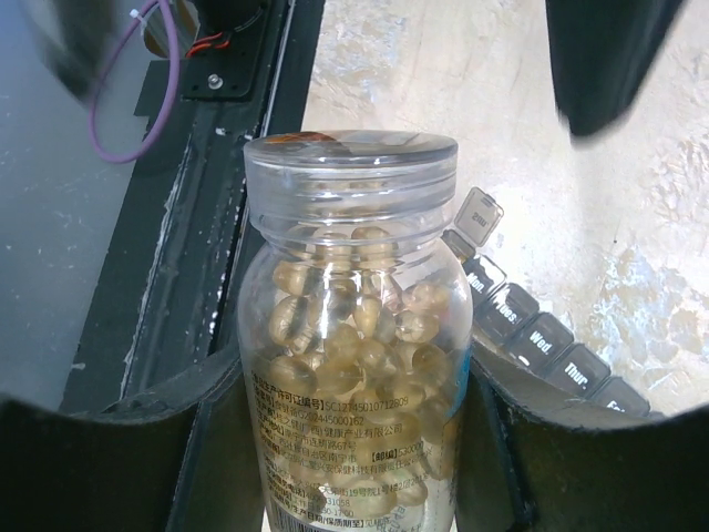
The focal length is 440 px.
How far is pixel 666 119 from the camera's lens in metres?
0.34

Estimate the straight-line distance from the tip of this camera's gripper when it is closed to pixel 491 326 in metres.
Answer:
0.16

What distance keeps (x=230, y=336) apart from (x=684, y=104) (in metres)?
0.40

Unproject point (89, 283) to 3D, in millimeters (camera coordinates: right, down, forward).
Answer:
(-230, 9, 362)

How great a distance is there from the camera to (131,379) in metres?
0.33

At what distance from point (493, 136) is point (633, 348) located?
7.52 inches

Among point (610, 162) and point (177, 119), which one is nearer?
point (610, 162)

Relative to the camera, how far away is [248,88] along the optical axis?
1.309 ft

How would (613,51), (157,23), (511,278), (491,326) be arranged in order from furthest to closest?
(157,23), (511,278), (491,326), (613,51)

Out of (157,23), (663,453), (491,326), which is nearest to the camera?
(663,453)

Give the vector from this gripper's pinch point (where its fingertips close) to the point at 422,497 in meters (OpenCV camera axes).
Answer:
(0.014, 0.031, -0.055)

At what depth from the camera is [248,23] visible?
420mm

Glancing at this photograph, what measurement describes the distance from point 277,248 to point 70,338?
1.140 feet

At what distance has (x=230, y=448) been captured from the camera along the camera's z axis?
0.08 meters

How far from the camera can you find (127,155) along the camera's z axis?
0.40m

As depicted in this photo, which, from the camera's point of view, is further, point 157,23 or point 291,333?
point 157,23

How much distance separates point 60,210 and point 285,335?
409mm

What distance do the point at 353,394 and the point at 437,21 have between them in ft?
1.37

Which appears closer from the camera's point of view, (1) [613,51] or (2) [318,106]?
(1) [613,51]

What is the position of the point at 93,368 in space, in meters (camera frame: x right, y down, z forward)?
(-0.211, 0.075, 0.338)

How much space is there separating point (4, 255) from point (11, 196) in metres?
0.06

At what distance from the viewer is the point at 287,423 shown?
0.09m

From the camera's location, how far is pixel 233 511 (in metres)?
0.09

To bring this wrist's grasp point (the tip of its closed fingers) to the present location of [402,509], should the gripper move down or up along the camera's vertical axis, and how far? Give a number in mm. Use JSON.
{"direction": "down", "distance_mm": 32}

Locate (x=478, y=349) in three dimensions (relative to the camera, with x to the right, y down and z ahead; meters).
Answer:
(0.029, 0.019, 0.110)

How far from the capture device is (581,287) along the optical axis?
0.31 metres

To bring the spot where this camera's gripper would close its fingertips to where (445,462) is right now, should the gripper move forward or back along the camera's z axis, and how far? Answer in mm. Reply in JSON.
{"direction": "back", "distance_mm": 51}
